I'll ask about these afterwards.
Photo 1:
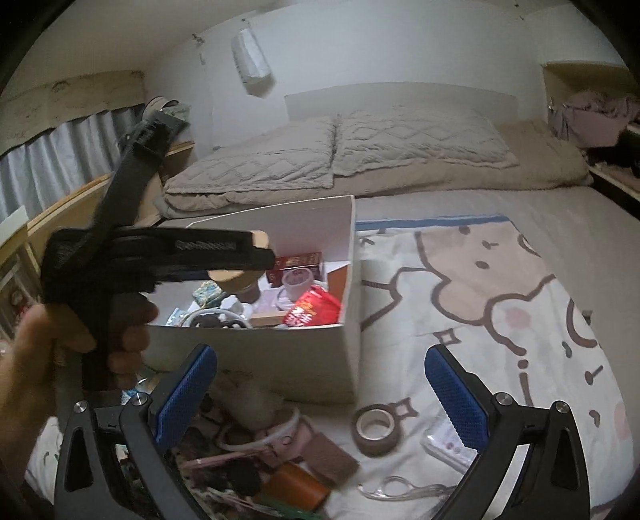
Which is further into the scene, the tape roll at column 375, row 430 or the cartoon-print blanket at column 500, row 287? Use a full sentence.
Of the tape roll at column 375, row 430 and the cartoon-print blanket at column 500, row 287, the one sitting further away is the cartoon-print blanket.
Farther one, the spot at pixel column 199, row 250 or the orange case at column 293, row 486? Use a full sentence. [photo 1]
Of the pair the spot at pixel column 199, row 250 and the orange case at column 293, row 486, the one farther out is the orange case at column 293, row 486.
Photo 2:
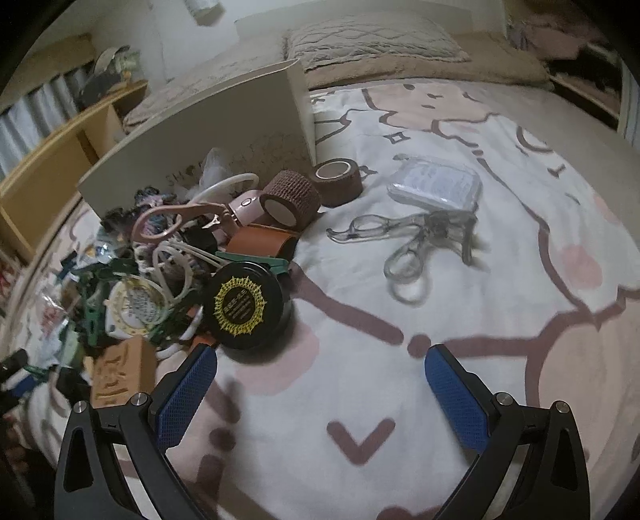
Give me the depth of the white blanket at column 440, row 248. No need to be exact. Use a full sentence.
From the look of it, the white blanket at column 440, row 248 is 144 millimetres from the camera.
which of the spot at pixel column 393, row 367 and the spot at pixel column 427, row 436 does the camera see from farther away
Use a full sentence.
Comparing the spot at pixel column 427, row 436 and the spot at pixel column 393, row 367, the more distant object is the spot at pixel column 393, row 367.
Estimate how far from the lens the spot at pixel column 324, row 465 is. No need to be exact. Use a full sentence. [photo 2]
The distance between the lens and the spot at pixel column 324, row 465 is 81 millimetres.
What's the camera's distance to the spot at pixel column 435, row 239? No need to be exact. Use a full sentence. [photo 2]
The camera depth at the spot at pixel column 435, row 239 is 147 millimetres.
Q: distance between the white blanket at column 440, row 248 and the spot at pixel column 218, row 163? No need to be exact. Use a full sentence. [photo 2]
A string stretched from the white blanket at column 440, row 248 to the spot at pixel column 218, row 163 would measure 183 millimetres.
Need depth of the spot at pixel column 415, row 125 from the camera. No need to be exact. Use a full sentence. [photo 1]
The distance between the camera and the spot at pixel column 415, row 125 comes out to 703 millimetres.
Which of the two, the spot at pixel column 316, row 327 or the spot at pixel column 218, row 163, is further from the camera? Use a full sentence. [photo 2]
Seen from the camera, of the spot at pixel column 316, row 327 and the spot at pixel column 218, row 163 the further one is the spot at pixel column 218, row 163.
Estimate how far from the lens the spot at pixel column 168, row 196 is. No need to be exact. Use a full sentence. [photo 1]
The camera is separated from the spot at pixel column 168, row 196 by 836 millimetres.
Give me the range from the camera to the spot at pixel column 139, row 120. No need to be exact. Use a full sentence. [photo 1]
The spot at pixel column 139, row 120 is at a depth of 941 millimetres.
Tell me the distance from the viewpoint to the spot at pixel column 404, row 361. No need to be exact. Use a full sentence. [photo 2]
Seen from the camera, the spot at pixel column 404, row 361 lies at a depth of 108 millimetres.
